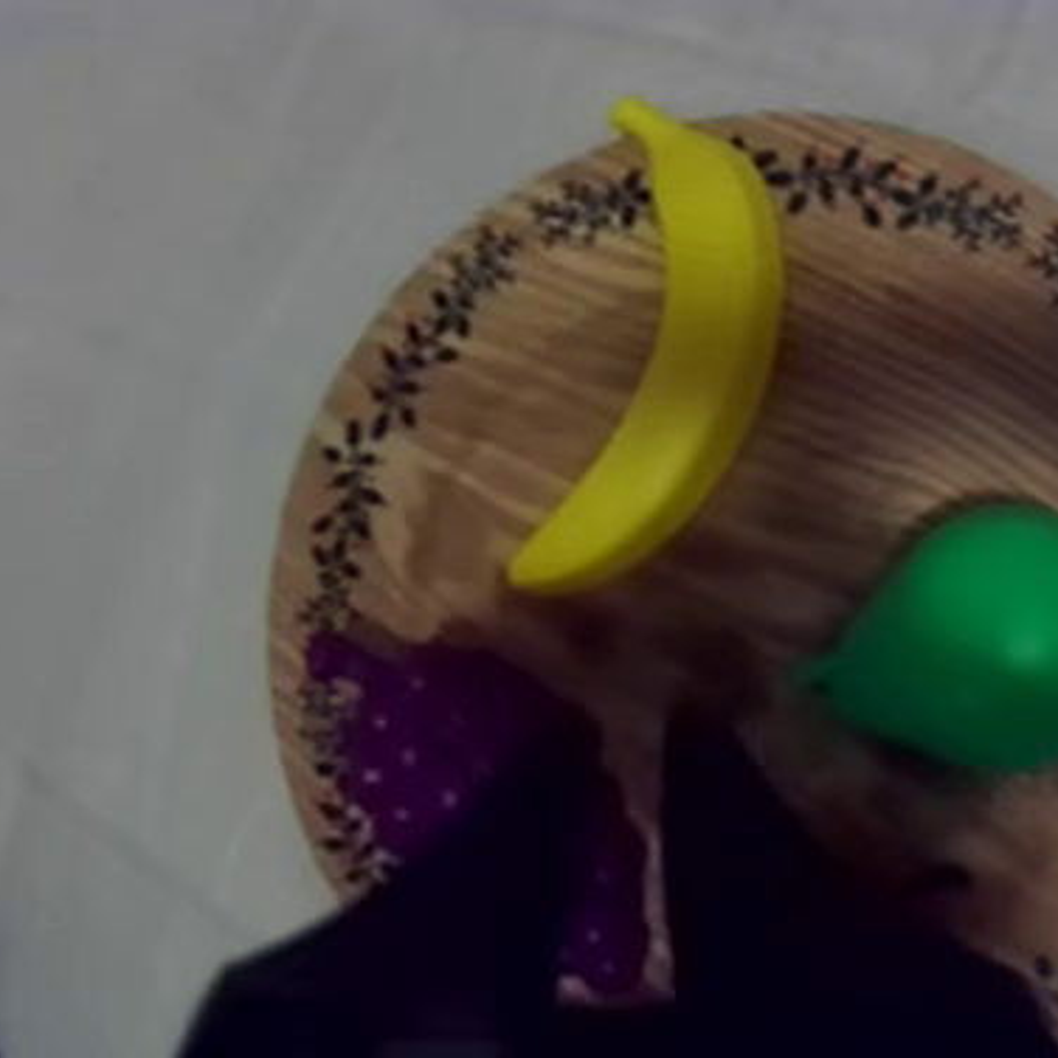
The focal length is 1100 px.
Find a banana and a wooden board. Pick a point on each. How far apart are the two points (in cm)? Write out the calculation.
Banana: pixel (659, 465), depth: about 28.8 cm
Wooden board: pixel (1000, 372), depth: about 29.5 cm
Gap across the image: about 9.9 cm
Depth gap = 29.5 - 28.8 = 0.7 cm
Total distance = sqrt(gap across the image^2 + depth gap^2) = sqrt(9.9^2 + 0.7^2) = 9.9 cm
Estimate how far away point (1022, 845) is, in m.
0.284
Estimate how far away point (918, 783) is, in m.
0.295
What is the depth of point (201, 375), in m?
0.366
